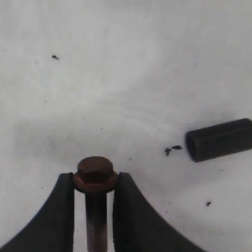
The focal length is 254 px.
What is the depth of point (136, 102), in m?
0.159
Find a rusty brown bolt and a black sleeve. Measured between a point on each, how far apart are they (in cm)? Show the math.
Rusty brown bolt: at (95, 174), depth: about 10.1 cm
Black sleeve: at (221, 138), depth: about 15.1 cm
Difference across the image: about 7.5 cm
Depth difference = 15.1 - 10.1 = 5.0 cm
Total distance = sqrt(difference across the image^2 + depth difference^2) = sqrt(7.5^2 + 5.0^2) = 9.0 cm
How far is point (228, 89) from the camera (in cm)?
16.1
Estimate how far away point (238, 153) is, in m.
0.168
